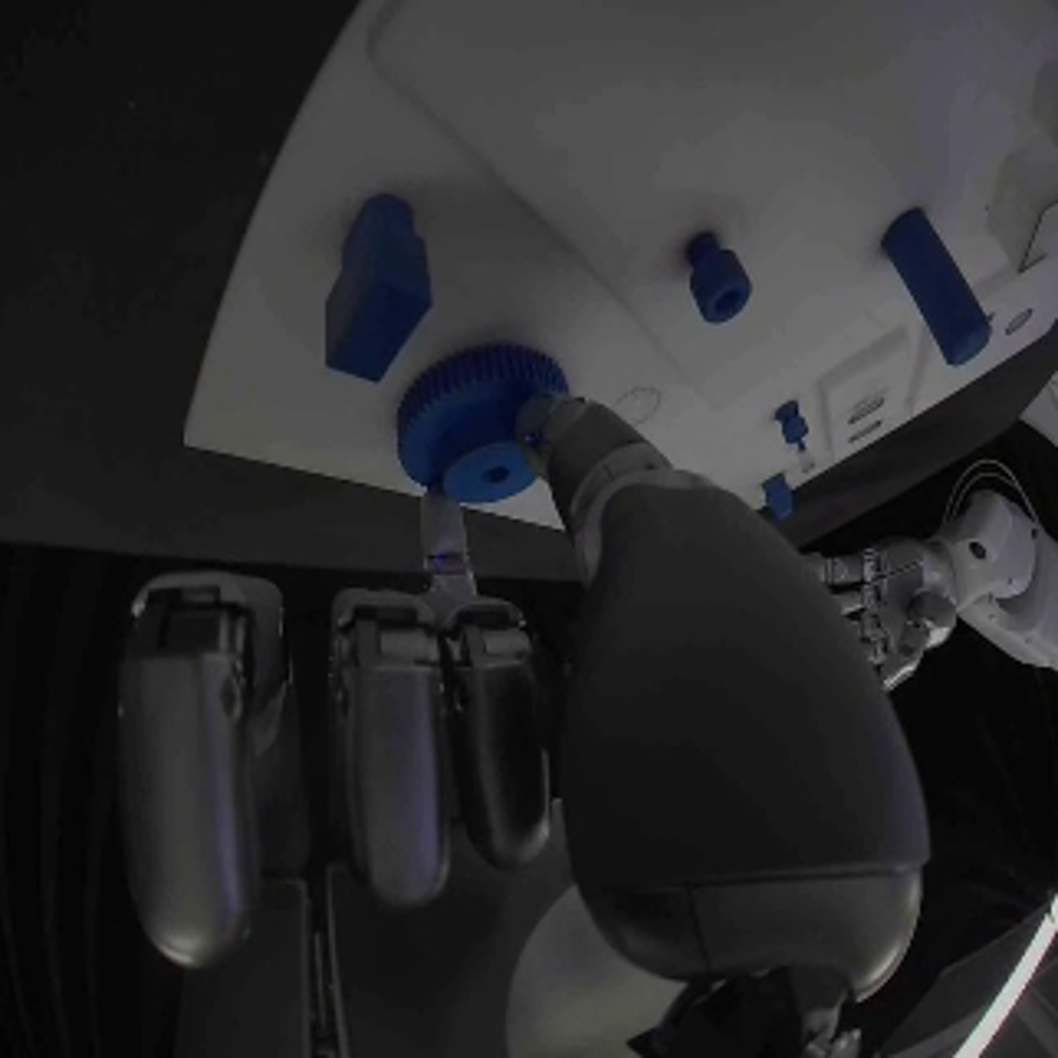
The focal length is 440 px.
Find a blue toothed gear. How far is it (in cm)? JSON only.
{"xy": [461, 415], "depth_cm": 13.0}
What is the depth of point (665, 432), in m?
0.20
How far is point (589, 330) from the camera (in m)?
0.13
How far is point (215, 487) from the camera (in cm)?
14.0
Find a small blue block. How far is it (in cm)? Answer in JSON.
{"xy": [379, 300], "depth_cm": 7.0}
